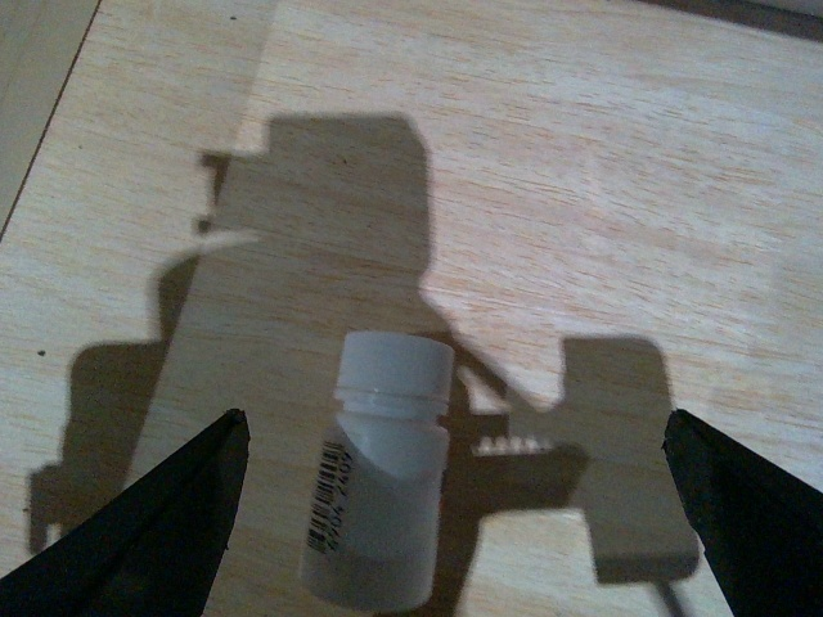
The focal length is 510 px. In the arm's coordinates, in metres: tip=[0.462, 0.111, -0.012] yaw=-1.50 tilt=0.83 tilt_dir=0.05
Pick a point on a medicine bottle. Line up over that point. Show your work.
Medicine bottle: pixel (377, 490)
Going straight down, the gripper lands at: (452, 429)
Offset right in the picture ≈ -0.015 m
Offset up in the picture ≈ -0.011 m
Picture right, in the arm's axes = (cos(yaw), sin(yaw)) = (cos(-1.50), sin(-1.50)) = (0.071, -0.997)
Picture up, in the arm's axes = (-sin(yaw), cos(yaw)) = (0.997, 0.071)
Move = offset right × picture right + offset up × picture up = -0.015 × (0.071, -0.997) + (-0.011) × (0.997, 0.071) = (-0.012, 0.014) m
New position = tip + move = (0.462, 0.111) + (-0.012, 0.014) = (0.450, 0.125) m
Distance to move = √((-0.012)² + 0.014²) = 0.018 m
Lined up before moving (within 0.02 m)? 0.018 < 0.02, so yes
